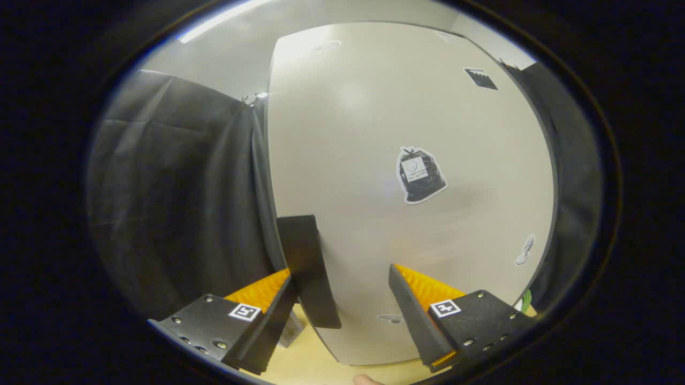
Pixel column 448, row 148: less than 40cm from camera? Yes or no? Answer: Yes.
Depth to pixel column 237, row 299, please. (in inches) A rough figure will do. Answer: About 3in.
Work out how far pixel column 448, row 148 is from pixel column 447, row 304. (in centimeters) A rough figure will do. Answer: About 15cm.
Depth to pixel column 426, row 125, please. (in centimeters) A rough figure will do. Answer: About 15cm.
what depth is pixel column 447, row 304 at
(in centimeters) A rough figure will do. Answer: About 7cm.
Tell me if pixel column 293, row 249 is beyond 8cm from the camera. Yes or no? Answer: Yes.
